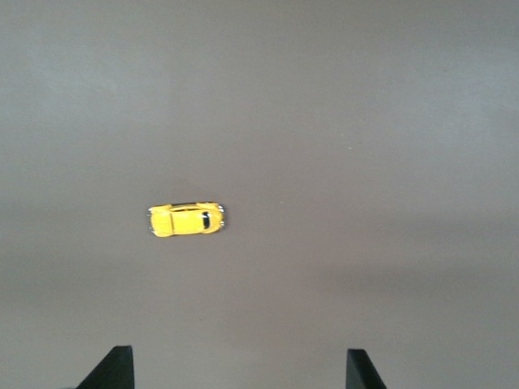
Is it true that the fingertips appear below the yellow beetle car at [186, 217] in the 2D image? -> yes
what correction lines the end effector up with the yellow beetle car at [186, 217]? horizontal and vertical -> 100 mm left, then 28 mm up
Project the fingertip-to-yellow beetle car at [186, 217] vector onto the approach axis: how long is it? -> about 359 mm
